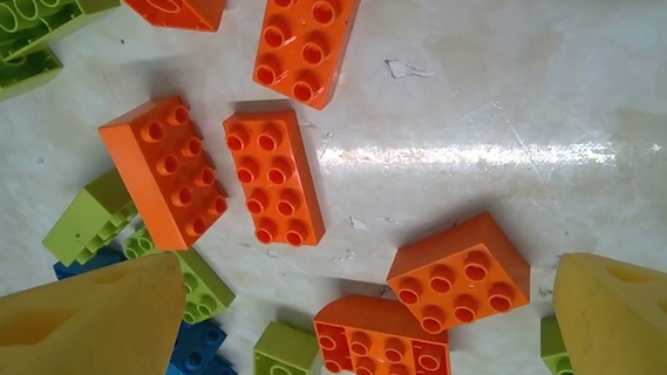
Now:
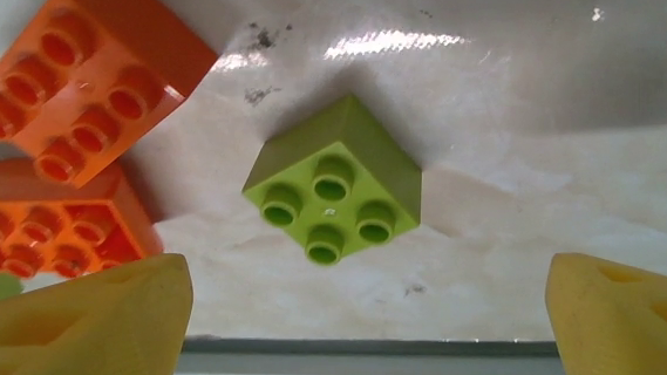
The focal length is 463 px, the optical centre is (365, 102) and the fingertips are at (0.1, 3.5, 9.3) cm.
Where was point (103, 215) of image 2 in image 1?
[439, 352]
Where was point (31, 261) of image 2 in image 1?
[373, 370]
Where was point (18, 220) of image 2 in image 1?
[380, 344]
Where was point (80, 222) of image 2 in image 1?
[427, 354]
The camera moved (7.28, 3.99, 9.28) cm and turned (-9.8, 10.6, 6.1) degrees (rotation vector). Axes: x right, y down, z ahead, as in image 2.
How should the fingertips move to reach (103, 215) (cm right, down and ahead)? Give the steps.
In image 1: (439, 352)
Lens distortion: small
With the camera's turn undone = (439, 352) rotated by (9.8, -10.6, -6.1) degrees = (370, 251)
Shift in x = 370 - 103 = 267 px
Pixels from centre = 370 - 365 = 5 px
Depth = (focal length * move right - pixels from centre * move ahead) / shift = (463 * 7.28 - 5 * 9.28) / 267 = (3370.64 - 46.4) / 267 = 3324.24 / 267 = 12.5 cm
Right of the camera = (x - centre x) * depth / focal length = (103 - 365) * 12.5 / 463 = -7.1 cm
Down from the camera = (y - centre y) * depth / focal length = (215 - 102) * 12.5 / 463 = 3.1 cm
Offset = (right, down, depth) - fingertips = (-7.1, 3.1, 12.5) - (0.1, 3.5, 9.3) = (-7.2, -0.4, 3.2) cm
Between the fingers? no
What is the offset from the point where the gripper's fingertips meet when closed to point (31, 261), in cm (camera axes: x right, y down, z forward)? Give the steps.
In image 1: (373, 370)
Lens distortion: small
With the camera's turn undone = (373, 370) rotated by (9.8, -10.6, -6.1) degrees = (312, 277)
Shift in x = 312 - 31 = 281 px
Pixels from centre = 312 - 365 = -53 px
Depth = (focal length * move right - pixels from centre * move ahead) / shift = (463 * 7.28 - (-53) * 9.28) / 281 = (3370.64 - (-491.84)) / 281 = 3862.48 / 281 = 13.7 cm
Right of the camera: about -10.1 cm
Down from the camera: about 4.8 cm
Offset = (right, down, depth) - fingertips = (-10.1, 4.8, 13.7) - (0.1, 3.5, 9.3) = (-10.2, 1.3, 4.4) cm
Between the fingers? no
